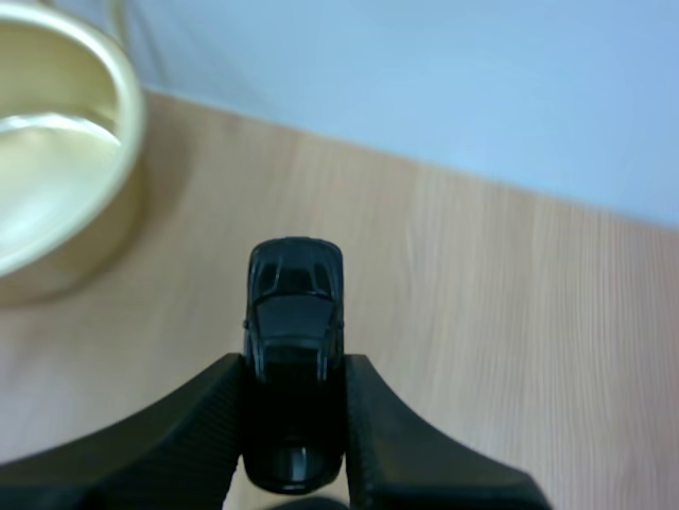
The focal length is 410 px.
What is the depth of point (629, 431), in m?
0.211
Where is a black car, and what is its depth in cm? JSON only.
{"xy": [281, 286], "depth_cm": 10.6}
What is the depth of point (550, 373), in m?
0.220
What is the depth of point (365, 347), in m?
0.217
